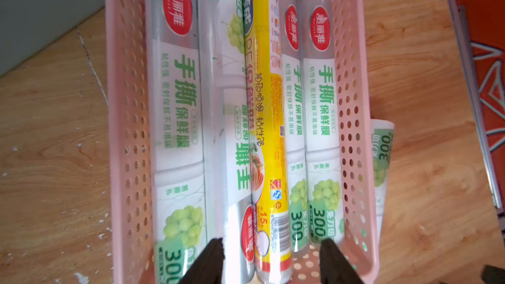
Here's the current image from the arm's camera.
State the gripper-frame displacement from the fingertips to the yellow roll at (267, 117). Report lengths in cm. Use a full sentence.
From the current fingertip position, the yellow roll at (267, 117) is reached by moving 0.1 cm left, 1.3 cm up and 12.3 cm forward.
